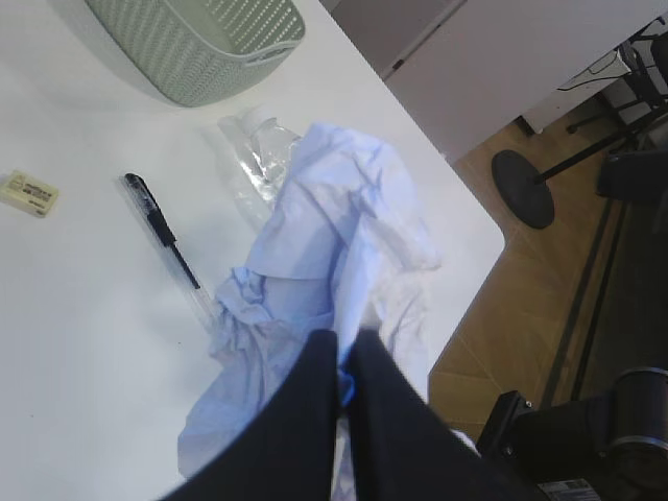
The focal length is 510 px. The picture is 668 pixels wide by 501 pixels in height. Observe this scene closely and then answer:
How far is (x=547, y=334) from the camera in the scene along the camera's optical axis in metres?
1.99

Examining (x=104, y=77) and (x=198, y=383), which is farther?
(x=104, y=77)

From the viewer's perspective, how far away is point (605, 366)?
208.9 centimetres

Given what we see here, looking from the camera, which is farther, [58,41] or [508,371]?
[508,371]

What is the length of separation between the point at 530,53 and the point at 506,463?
1.29 metres

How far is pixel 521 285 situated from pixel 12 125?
192.6cm

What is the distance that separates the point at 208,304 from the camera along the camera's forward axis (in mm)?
423

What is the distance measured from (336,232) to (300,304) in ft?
0.07

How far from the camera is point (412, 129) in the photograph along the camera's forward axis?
729 mm

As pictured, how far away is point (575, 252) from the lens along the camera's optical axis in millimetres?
2427

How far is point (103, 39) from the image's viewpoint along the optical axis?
48.0 cm

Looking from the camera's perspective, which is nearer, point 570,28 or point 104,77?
point 104,77

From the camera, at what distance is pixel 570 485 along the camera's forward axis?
0.46m

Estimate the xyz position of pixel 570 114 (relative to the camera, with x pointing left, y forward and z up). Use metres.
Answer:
(-1.462, 3.205, 0.738)

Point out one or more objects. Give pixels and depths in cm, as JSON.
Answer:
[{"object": "paper", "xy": [334, 252], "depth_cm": 13.8}]

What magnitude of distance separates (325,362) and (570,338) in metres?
2.22

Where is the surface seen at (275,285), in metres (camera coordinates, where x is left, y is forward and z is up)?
(0.016, 0.142, -0.014)

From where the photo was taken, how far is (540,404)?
5.807 ft
